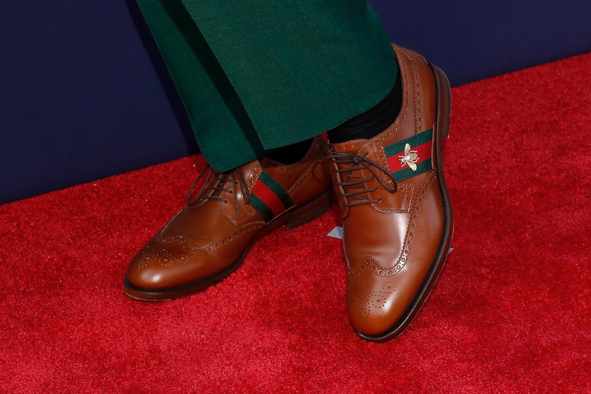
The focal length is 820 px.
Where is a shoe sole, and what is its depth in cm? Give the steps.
Position in the image: (447, 215)
Opposite edges: (398, 336), (447, 77)
Apparent span = sqrt((447 - 398)^2 + (336 - 77)^2) = 264 px
True span ≈ 26.7 cm
Depth = focal length * true span / apparent span = 820 * 26.7 / 264 = 82.9 cm
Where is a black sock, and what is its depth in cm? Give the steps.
Position in the image: (370, 118)
Opposite edges: (331, 143), (401, 97)
Apparent span = sqrt((401 - 331)^2 + (143 - 97)^2) = 84 px
True span ≈ 8.3 cm
Depth = focal length * true span / apparent span = 820 * 8.3 / 84 = 81.0 cm
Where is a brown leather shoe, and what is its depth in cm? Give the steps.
Position in the image: (396, 205)
Opposite edges: (376, 338), (418, 55)
Apparent span = sqrt((418 - 376)^2 + (338 - 55)^2) = 286 px
True span ≈ 28.7 cm
Depth = focal length * true span / apparent span = 820 * 28.7 / 286 = 82.3 cm
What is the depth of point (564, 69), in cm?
118.2
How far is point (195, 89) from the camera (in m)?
0.90
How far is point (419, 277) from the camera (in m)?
0.81
